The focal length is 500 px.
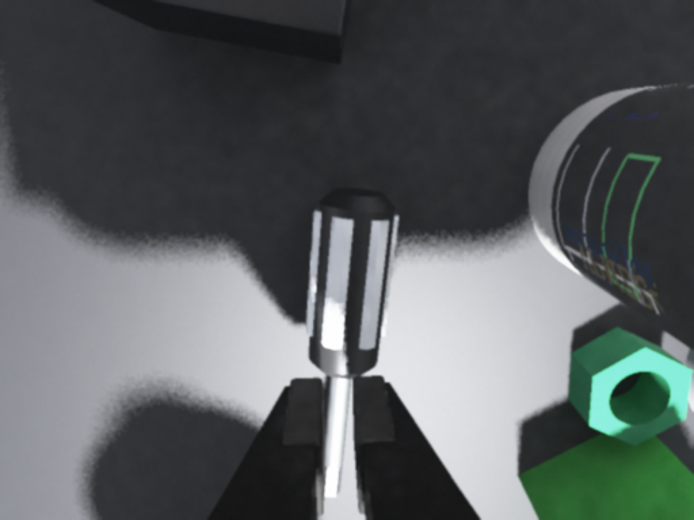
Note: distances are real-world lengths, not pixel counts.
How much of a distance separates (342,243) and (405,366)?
0.050m

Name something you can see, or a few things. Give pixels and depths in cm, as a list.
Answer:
- screwdriver (347, 301): 11.7 cm
- nut (641, 401): 14.0 cm

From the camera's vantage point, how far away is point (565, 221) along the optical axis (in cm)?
10.8

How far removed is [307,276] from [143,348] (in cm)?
5.2

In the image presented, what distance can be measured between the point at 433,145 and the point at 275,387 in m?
0.081

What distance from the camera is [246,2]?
76 mm

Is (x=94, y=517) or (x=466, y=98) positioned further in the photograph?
(x=94, y=517)

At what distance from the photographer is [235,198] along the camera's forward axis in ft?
0.424

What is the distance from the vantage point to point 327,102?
0.123m

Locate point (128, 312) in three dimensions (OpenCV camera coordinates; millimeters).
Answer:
(-61, 15, 138)

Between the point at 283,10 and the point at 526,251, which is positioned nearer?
the point at 283,10

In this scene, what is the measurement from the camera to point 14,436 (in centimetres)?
14.9

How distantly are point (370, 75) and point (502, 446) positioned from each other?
114mm

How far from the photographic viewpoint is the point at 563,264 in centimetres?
13.5

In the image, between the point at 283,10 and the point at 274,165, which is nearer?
the point at 283,10

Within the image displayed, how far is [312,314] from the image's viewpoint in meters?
0.124

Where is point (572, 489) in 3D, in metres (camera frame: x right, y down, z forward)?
(0.064, 0.065, 0.139)

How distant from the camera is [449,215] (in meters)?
0.131
